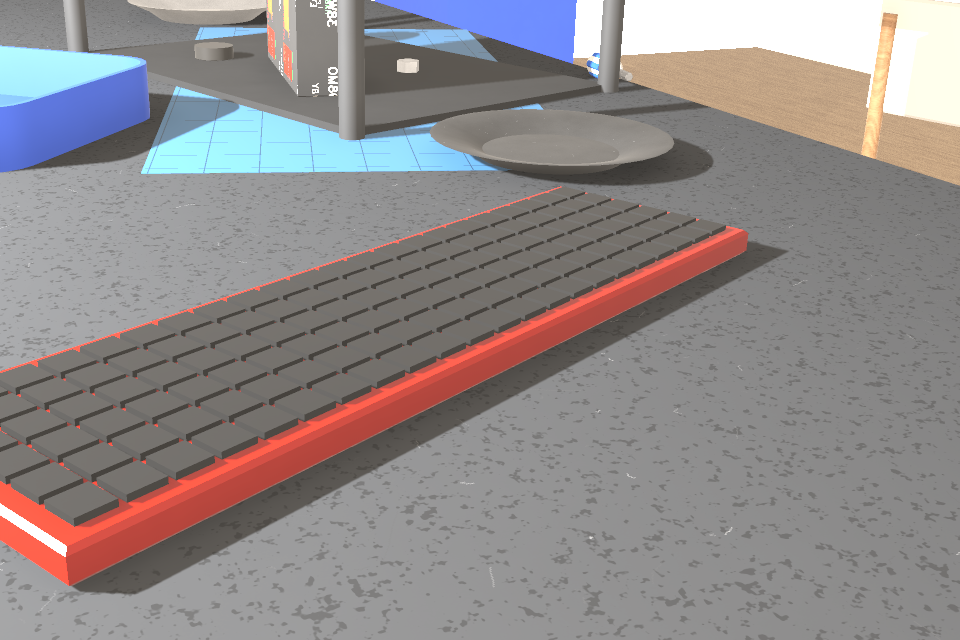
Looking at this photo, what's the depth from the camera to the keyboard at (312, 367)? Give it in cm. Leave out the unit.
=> 46.7
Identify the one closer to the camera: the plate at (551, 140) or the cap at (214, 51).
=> plate
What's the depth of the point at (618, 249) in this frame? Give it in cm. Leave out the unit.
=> 61.5
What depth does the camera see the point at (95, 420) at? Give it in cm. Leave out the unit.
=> 41.9
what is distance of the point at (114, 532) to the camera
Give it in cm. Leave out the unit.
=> 36.1
